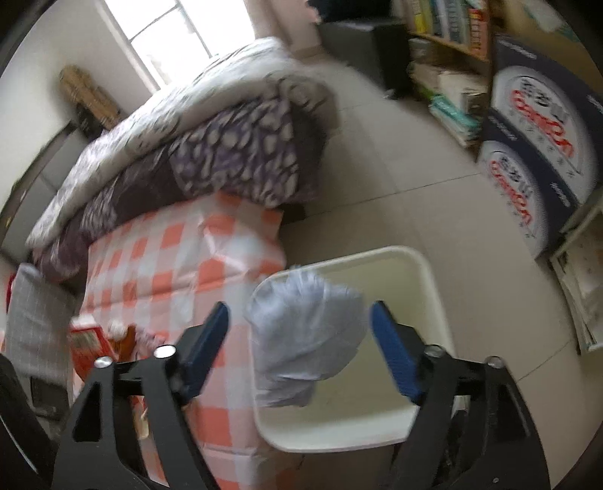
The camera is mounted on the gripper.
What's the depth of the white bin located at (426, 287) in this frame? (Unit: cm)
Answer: About 23.7cm
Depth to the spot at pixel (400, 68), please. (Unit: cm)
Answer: About 72.0cm
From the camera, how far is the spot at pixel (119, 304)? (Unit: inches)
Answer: About 14.9in
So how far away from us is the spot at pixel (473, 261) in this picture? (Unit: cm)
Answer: About 45.7cm
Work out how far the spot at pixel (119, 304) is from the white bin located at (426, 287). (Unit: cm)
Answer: About 56.2cm
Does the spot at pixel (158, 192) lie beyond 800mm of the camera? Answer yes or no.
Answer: No
